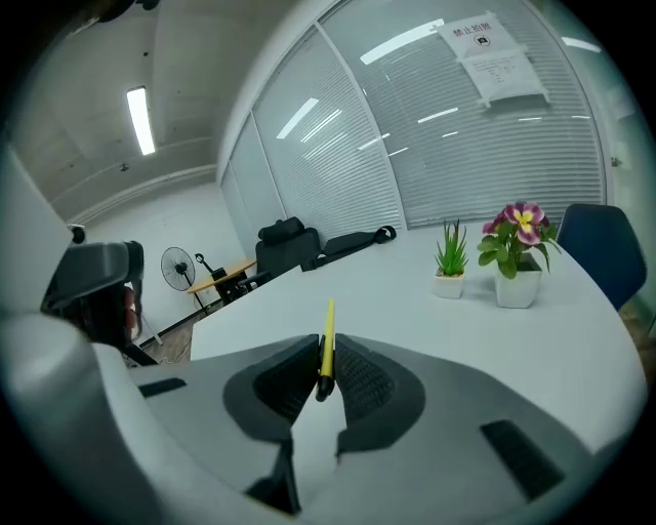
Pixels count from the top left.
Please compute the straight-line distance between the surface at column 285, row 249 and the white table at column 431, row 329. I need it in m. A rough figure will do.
1.2 m.

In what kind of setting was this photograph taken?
It was taken in an indoor room that resembles an office.

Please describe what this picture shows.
A gripper holds a slender yellow and black object over a white table bearing two potted plants, with chairs, a fan and windows with blinds in the background.

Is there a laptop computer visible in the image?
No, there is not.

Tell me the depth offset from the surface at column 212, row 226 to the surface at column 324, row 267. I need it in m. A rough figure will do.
-2.1 m.

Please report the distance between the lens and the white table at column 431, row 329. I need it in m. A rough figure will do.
0.2 m.

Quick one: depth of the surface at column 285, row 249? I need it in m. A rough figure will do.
1.2 m.

